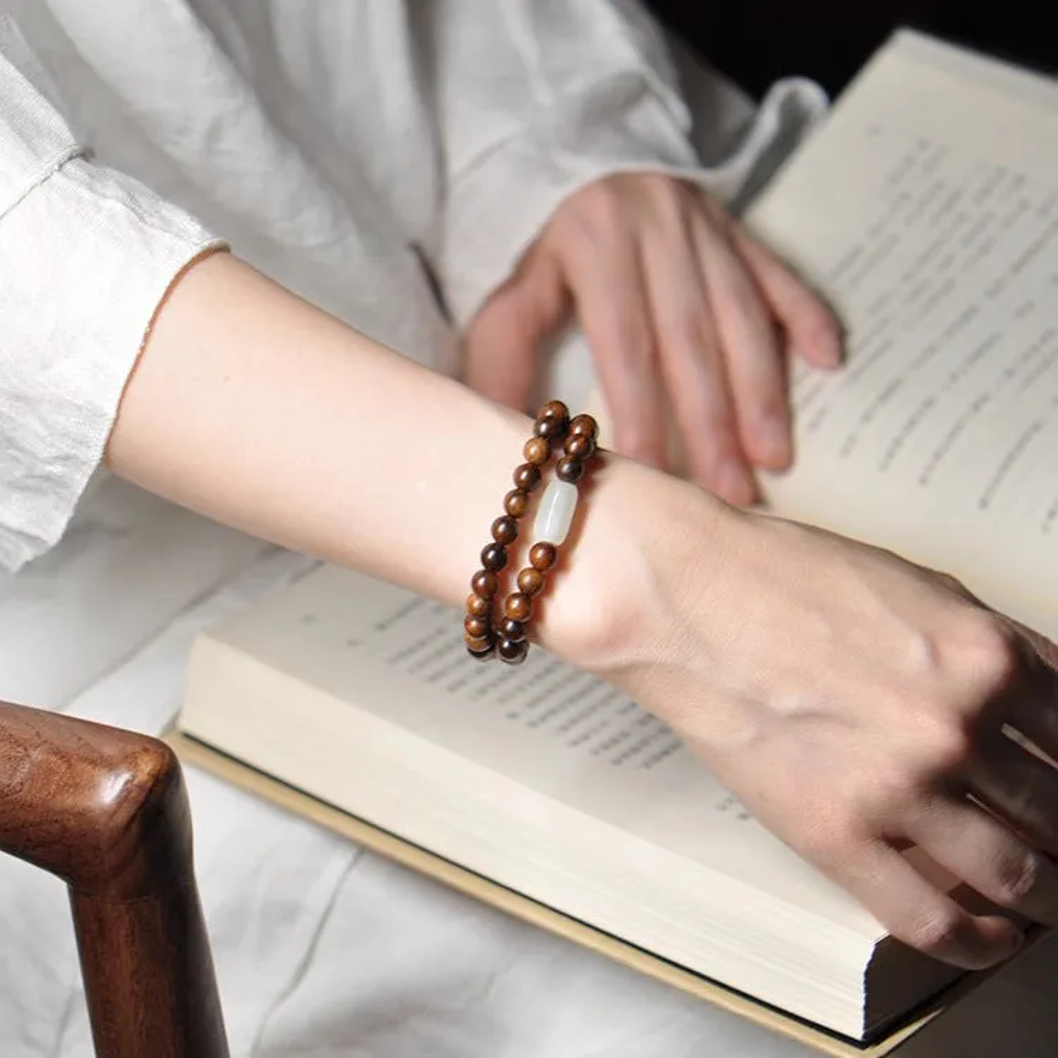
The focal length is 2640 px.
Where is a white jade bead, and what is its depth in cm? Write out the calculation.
Position in the image: (555, 512)
Opposite edges: (546, 542), (564, 481)
Span in the image = √((564 − 546)² + (542 − 481)²) = 64 px
True span ≈ 1.5 cm
Distance from the camera = focal length × true span / span in the image = 2640 × 1.5 / 64 = 61.9 cm
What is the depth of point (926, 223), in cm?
82.1
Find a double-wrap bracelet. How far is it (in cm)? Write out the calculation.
Position in the image: (545, 533)
Opposite edges: (483, 660), (567, 409)
Span in the image = √((567 − 483)² + (660 − 409)²) = 265 px
True span ≈ 6.1 cm
Distance from the camera = focal length × true span / span in the image = 2640 × 6.1 / 265 = 60.8 cm
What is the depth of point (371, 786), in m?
0.665
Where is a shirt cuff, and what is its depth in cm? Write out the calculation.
Position in the image: (597, 154)
Opposite edges: (439, 239), (817, 86)
Span in the image = √((817 − 439)² + (239 − 86)²) = 408 px
True span ≈ 12.8 cm
Distance from the camera = focal length × true span / span in the image = 2640 × 12.8 / 408 = 82.8 cm
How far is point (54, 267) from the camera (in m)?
0.605
